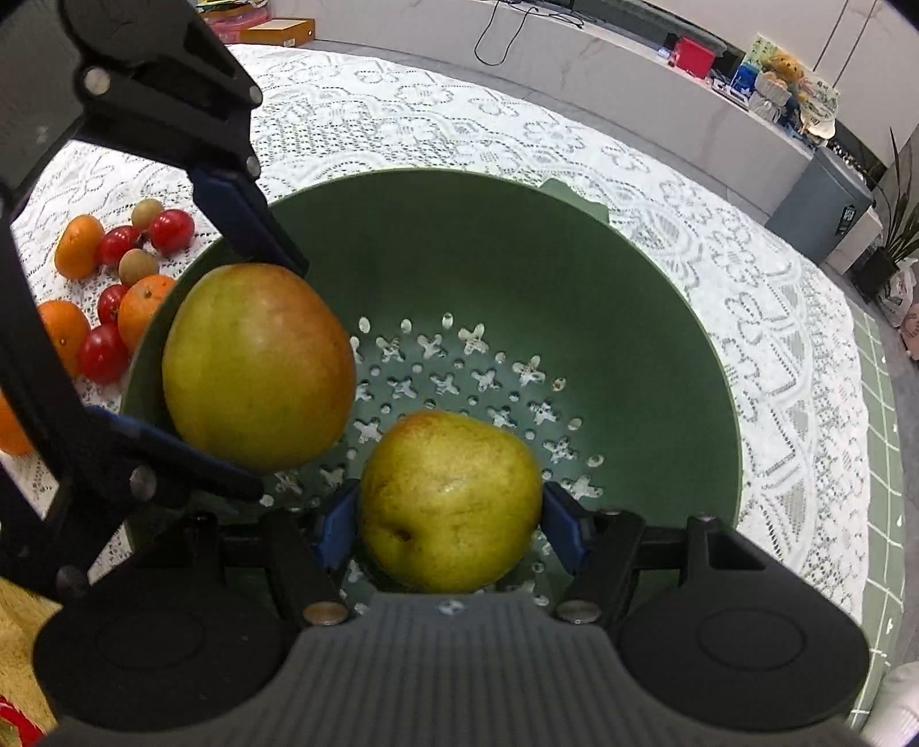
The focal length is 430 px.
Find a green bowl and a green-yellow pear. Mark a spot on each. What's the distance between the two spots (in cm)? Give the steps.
Green bowl: at (483, 296), depth ≈ 19.0 cm
Green-yellow pear: at (451, 491), depth ≈ 11.1 cm
Difference across the image ≈ 6.9 cm
Depth difference = 19.0 - 11.1 = 7.9 cm
Straight-line distance = √(difference across the image² + depth difference²) = √(6.9² + 7.9²) = 10.5 cm
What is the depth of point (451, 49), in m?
1.297
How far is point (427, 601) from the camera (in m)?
0.056
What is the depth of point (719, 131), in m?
1.079
